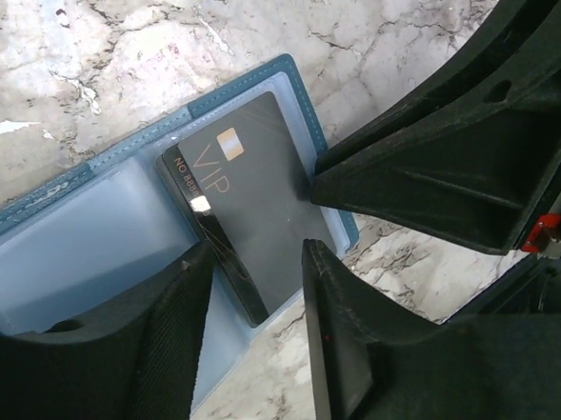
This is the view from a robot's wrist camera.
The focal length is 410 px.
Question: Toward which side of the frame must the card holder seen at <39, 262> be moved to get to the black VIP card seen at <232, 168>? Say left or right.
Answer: Right.

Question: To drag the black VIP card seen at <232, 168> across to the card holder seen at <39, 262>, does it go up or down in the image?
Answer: Down.

